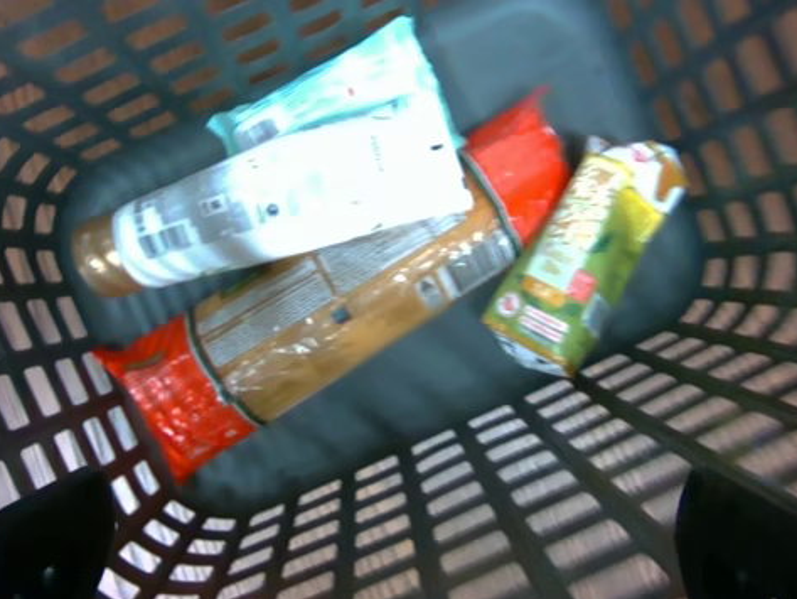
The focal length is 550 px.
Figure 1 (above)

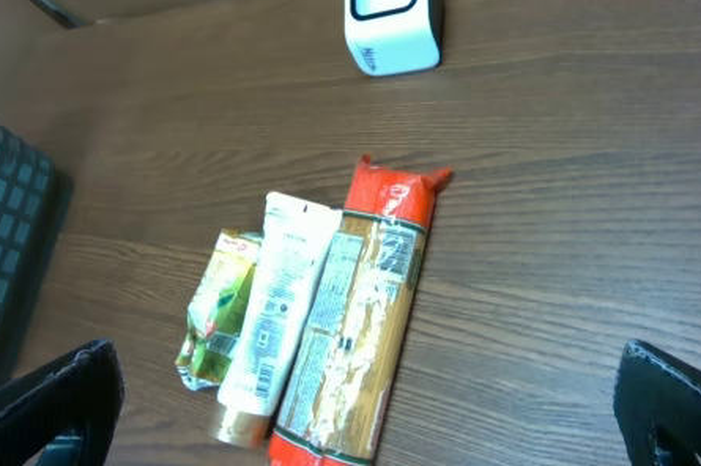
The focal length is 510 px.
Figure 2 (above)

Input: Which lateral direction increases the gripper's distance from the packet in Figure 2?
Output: right
